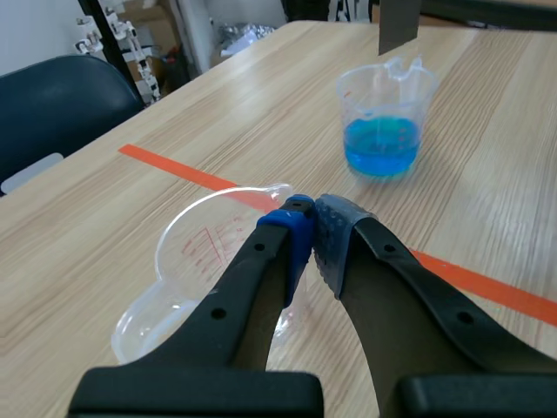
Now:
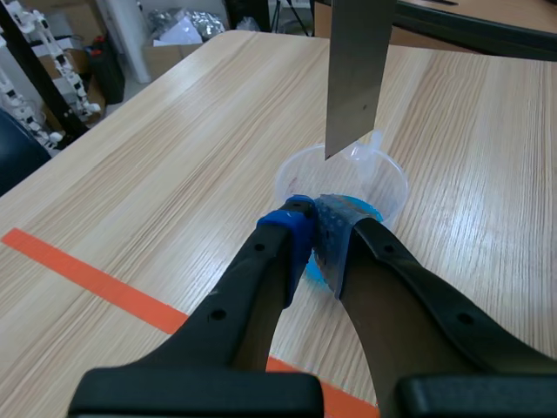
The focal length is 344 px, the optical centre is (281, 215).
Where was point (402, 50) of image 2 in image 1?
[450, 30]
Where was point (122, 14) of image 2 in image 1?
[196, 27]
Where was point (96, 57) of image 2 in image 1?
[170, 64]
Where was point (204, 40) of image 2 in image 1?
hidden
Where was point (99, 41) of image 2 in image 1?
[174, 52]
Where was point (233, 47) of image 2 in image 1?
[295, 34]
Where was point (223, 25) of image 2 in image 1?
hidden
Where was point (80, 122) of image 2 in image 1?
hidden
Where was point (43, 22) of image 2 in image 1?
[133, 31]
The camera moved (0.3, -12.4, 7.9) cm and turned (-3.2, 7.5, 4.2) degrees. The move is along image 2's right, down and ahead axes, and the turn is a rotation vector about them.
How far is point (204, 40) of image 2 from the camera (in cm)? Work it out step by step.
In image 1: hidden, so can't triangulate
Estimated depth ~ 222.6 cm
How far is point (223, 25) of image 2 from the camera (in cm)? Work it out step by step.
In image 1: hidden, so can't triangulate
Estimated depth ~ 230.6 cm
